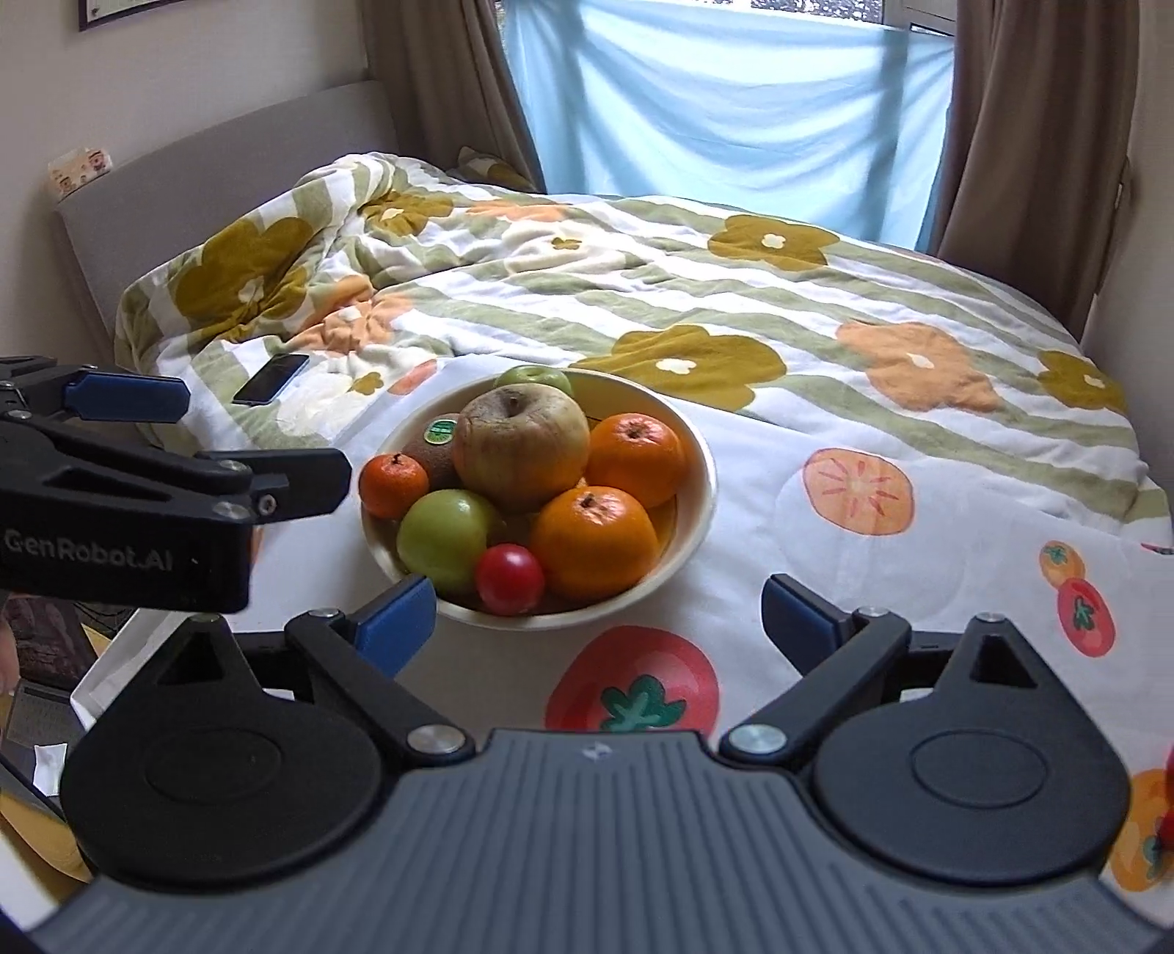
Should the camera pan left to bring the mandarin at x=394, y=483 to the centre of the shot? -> yes
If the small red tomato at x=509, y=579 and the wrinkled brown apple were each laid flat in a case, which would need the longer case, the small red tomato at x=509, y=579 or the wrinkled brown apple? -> the wrinkled brown apple
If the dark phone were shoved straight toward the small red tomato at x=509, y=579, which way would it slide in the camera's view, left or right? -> right
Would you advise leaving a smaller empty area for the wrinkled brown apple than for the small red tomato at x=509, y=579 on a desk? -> no
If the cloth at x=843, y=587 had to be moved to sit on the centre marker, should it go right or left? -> left
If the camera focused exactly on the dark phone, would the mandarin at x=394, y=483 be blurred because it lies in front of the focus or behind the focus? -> in front of the focus
